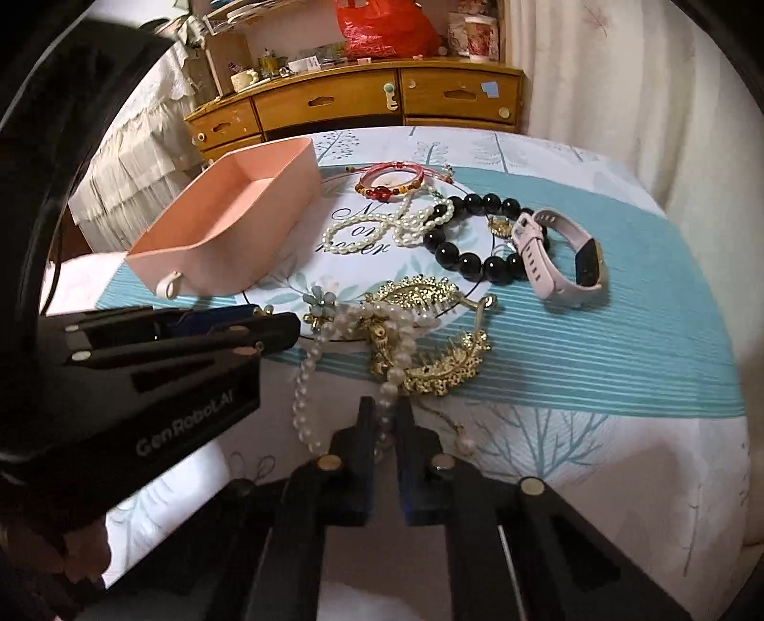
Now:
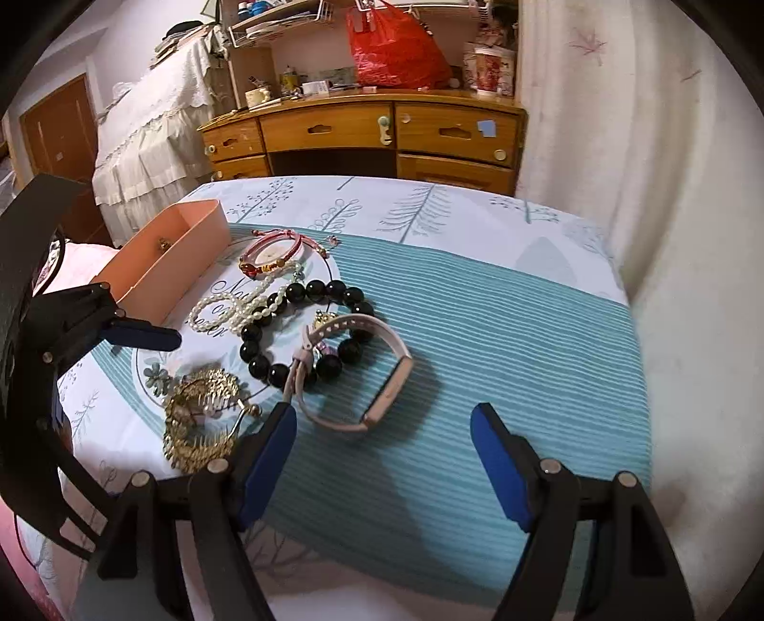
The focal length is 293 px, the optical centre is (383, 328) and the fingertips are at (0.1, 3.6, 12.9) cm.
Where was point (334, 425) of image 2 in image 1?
[582, 288]
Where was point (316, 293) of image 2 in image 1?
[475, 204]
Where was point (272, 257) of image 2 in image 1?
[395, 183]
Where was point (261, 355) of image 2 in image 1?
[466, 253]
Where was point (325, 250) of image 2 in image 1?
[449, 176]
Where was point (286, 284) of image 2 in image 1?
[440, 200]
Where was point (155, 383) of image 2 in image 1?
[321, 310]
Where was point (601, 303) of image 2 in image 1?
[654, 217]
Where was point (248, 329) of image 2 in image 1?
[433, 235]
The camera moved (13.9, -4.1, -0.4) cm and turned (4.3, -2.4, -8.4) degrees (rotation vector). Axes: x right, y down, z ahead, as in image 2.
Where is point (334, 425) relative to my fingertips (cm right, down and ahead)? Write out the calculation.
Same point in image 1: (582, 288)
Lens distortion: too large to triangulate
Depth by eye ≈ 13.1 cm
Right of the camera ≈ -2.3 cm
Down from the camera ≈ 4.5 cm
Offset = (right, down, depth) - fingertips = (-2.3, 4.5, 13.1) - (0.1, 3.6, 12.9) = (-2.4, 0.9, 0.2) cm
Would closing now pinch that exact spot? maybe
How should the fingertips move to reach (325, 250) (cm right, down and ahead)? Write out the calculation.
Same point in image 1: (449, 176)
Lens distortion: too large to triangulate
Depth by eye ≈ 24.7 cm
Right of the camera ≈ -5.1 cm
Down from the camera ≈ -6.9 cm
Offset = (right, down, depth) - fingertips = (-5.1, -6.9, 24.7) - (0.1, 3.6, 12.9) = (-5.2, -10.5, 11.8) cm
Would closing now pinch that exact spot? no
